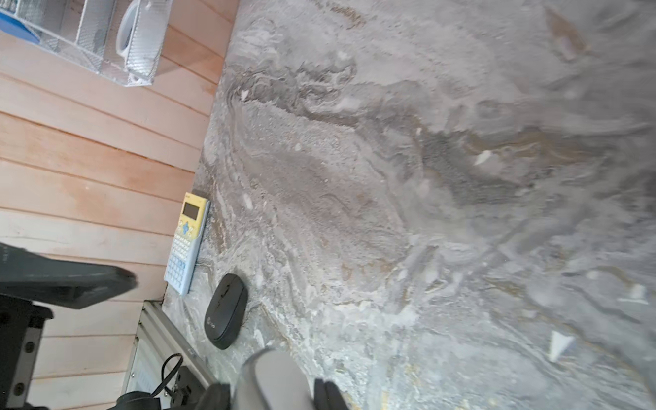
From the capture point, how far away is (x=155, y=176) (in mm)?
614

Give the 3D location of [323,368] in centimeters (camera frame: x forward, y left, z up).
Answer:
(34.4, 0.8, -15.9)

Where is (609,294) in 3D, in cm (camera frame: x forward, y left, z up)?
(23.0, -16.6, -5.1)

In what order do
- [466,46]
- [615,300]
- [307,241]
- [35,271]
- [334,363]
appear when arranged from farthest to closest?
[307,241], [334,363], [466,46], [615,300], [35,271]

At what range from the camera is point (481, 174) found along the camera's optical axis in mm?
287

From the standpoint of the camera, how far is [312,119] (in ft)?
1.38

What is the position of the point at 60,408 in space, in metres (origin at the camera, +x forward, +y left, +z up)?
(0.556, 0.518, -0.369)

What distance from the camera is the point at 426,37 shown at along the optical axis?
34.1 centimetres

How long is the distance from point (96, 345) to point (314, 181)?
0.56 m

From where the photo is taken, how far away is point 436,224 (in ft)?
0.99

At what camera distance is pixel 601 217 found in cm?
23.9

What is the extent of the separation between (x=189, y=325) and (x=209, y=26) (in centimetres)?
53.5

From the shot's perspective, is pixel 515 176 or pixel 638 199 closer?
pixel 638 199

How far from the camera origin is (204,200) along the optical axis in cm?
53.9

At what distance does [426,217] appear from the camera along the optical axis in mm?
308

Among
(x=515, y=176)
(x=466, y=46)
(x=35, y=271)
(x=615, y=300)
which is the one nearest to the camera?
(x=35, y=271)

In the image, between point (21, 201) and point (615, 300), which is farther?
point (21, 201)

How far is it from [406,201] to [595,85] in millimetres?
144

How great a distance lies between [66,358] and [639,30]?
2.760ft

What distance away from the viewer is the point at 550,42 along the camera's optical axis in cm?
27.6

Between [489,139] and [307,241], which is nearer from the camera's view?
[489,139]

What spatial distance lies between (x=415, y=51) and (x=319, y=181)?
6.16 inches

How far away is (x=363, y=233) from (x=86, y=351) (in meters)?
0.61
